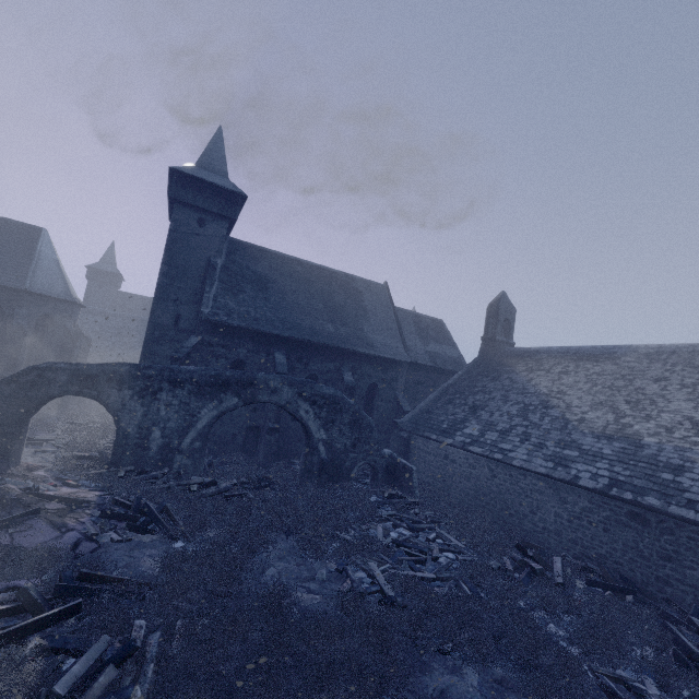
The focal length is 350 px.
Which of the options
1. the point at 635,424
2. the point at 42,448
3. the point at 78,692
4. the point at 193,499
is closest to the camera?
the point at 78,692

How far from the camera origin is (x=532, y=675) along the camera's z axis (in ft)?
20.8

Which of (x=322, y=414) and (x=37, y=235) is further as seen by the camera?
(x=37, y=235)

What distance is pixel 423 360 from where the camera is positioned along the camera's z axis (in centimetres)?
2488

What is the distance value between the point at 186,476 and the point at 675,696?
1491cm

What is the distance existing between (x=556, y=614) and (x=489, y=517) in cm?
586

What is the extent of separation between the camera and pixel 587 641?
7.68m

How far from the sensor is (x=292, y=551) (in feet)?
33.1

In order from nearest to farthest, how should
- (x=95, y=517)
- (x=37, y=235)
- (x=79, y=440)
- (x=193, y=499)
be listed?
1. (x=95, y=517)
2. (x=193, y=499)
3. (x=79, y=440)
4. (x=37, y=235)

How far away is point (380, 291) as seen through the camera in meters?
27.5

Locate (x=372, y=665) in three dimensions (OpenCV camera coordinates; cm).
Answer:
(40, 544, 601)

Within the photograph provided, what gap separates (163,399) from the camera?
13.9m

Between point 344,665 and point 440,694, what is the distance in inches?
66.7

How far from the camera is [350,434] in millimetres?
16844

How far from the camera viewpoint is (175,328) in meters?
19.9

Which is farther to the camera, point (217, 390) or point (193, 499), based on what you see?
point (217, 390)

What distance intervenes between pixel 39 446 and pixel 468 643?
734 inches

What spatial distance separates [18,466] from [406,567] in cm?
1384

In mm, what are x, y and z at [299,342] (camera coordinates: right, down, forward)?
(-2935, -419, 20641)

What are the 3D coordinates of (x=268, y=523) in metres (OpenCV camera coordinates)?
(-2.56, 5.49, 11.01)

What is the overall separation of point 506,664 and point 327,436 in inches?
417

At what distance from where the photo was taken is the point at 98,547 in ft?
28.1

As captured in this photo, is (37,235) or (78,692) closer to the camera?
(78,692)
